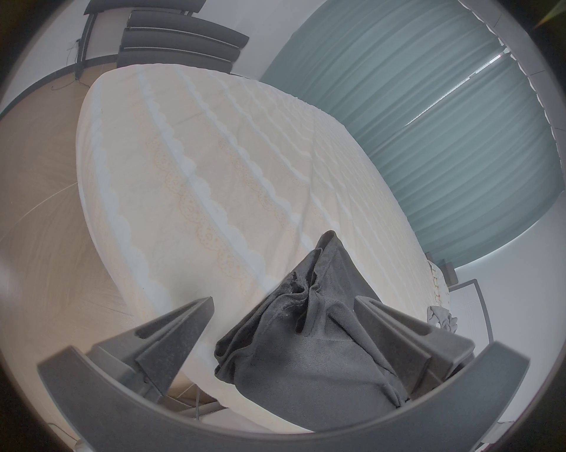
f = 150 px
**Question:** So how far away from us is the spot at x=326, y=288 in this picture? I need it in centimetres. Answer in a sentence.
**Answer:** The camera depth at the spot at x=326, y=288 is 14.5 centimeters.

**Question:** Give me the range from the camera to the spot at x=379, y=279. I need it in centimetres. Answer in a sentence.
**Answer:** From the lens, the spot at x=379, y=279 is about 26.7 centimeters away.

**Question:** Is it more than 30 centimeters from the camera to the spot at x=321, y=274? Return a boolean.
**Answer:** false

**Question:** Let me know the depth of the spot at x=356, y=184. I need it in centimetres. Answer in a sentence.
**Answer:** Judging by eye, the spot at x=356, y=184 is 42.4 centimeters from the camera.

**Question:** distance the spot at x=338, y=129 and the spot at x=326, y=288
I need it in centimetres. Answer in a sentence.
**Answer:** The straight-line distance between the spot at x=338, y=129 and the spot at x=326, y=288 is 91.1 centimeters.

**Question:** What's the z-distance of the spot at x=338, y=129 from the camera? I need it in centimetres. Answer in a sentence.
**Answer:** In this image, the depth of the spot at x=338, y=129 is roughly 75.6 centimeters.

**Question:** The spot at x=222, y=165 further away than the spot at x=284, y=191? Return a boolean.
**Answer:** false

